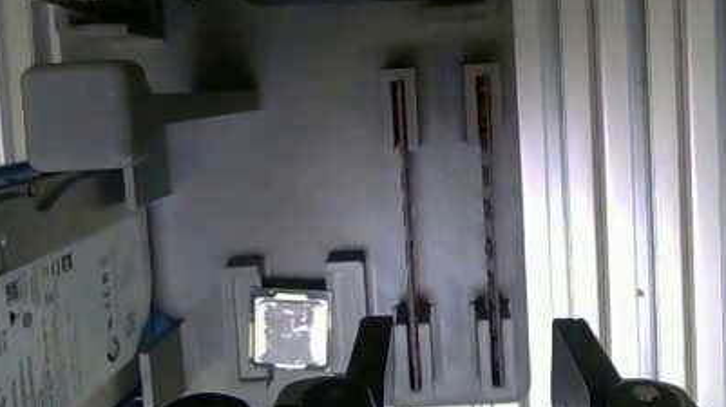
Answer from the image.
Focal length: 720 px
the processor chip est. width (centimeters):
3.4
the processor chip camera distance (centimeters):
32.0
